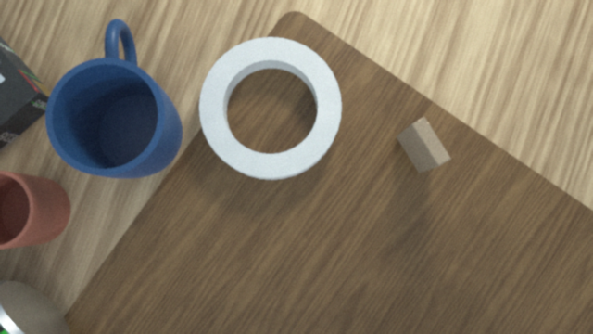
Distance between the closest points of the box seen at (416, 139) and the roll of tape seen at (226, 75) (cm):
4.9 centimeters
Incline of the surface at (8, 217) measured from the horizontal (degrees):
0 deg
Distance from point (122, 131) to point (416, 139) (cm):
23.9 centimeters
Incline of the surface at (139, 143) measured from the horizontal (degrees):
0 deg
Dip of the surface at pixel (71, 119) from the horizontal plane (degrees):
88 deg
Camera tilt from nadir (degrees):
5 deg
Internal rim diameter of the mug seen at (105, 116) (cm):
7.3 centimeters
